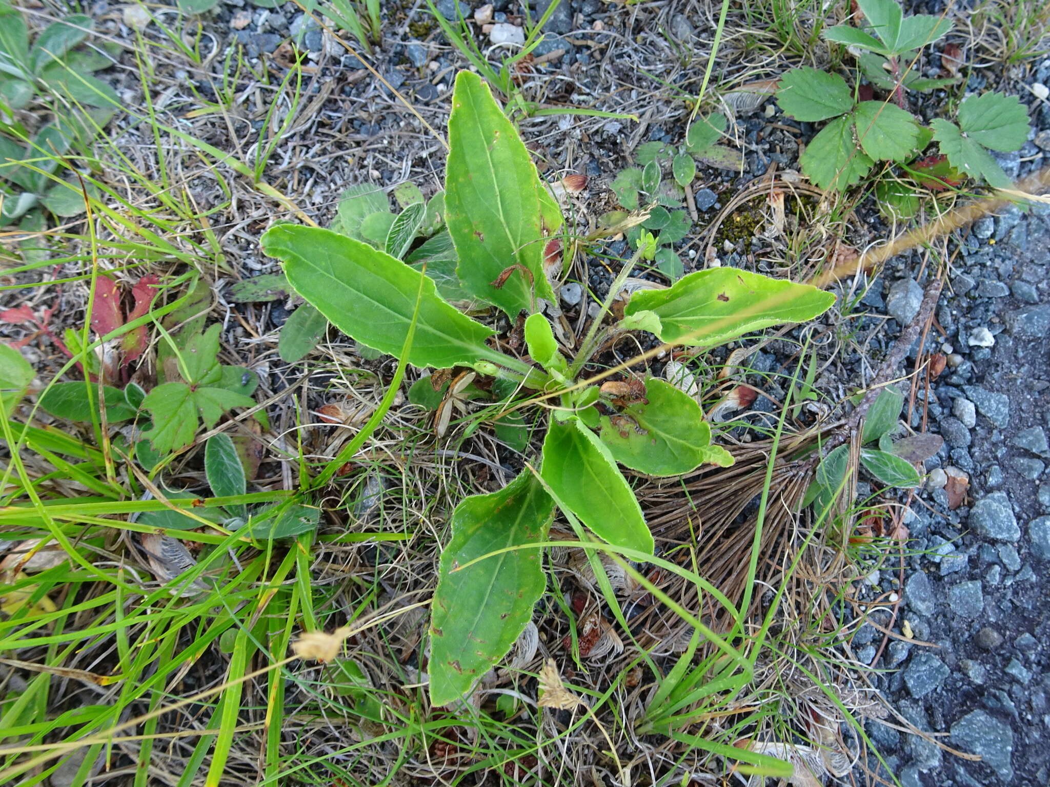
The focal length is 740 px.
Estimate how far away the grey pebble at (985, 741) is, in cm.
25.3
